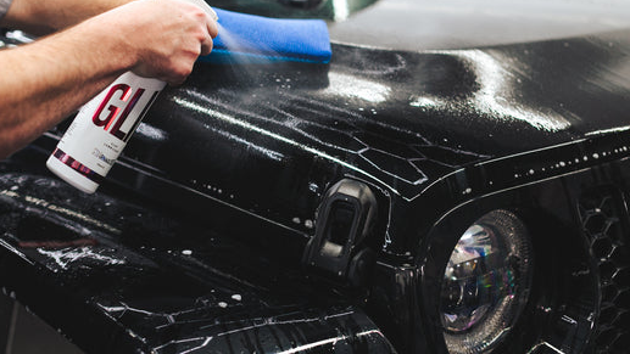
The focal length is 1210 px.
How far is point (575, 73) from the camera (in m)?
1.48
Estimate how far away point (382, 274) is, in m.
1.25
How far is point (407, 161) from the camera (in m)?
1.26
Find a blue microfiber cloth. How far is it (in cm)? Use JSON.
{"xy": [268, 39], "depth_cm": 144.5}
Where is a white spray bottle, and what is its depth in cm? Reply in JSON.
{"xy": [110, 118], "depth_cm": 133.7}
